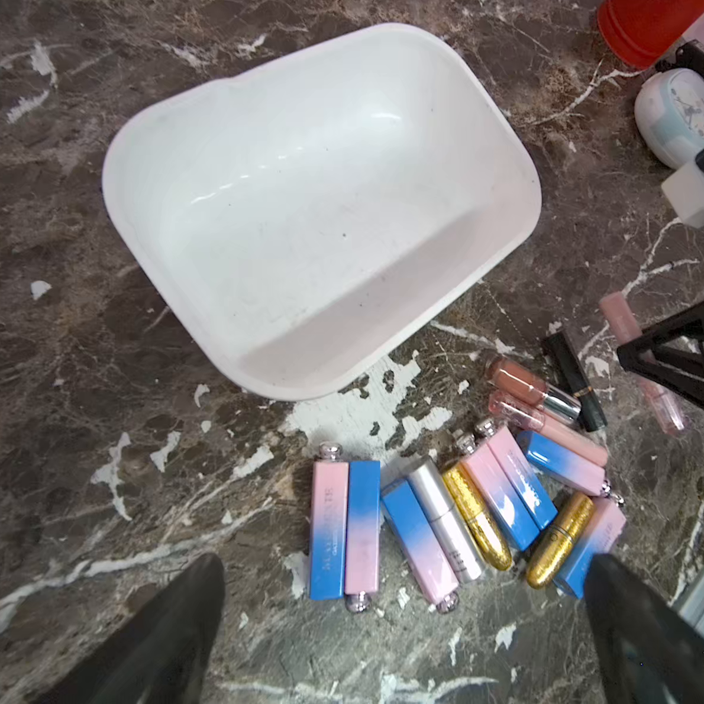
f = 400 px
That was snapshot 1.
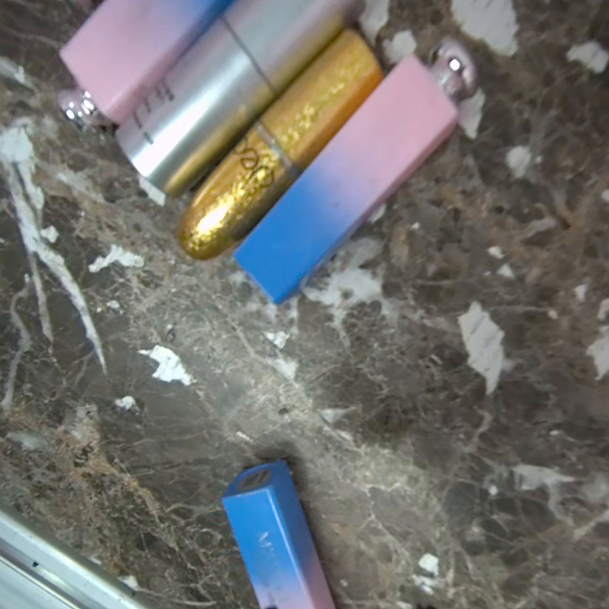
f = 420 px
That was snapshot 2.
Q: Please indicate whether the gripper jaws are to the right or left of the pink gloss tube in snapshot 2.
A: left
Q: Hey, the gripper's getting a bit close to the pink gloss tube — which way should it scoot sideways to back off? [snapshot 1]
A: left
